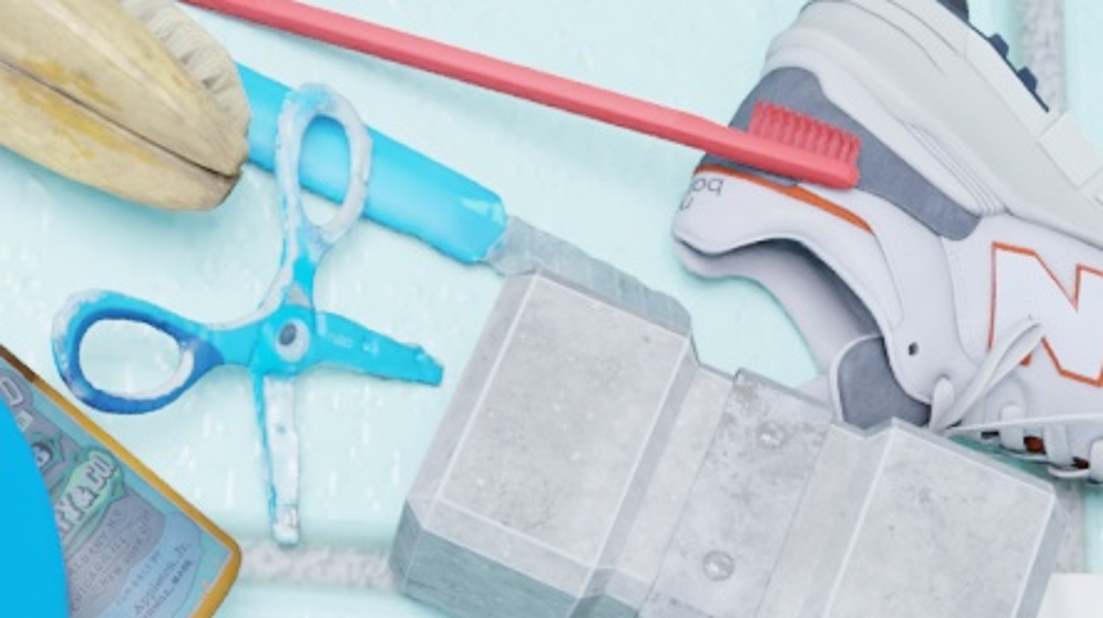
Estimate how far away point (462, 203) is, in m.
0.681
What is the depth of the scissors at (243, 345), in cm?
65.2
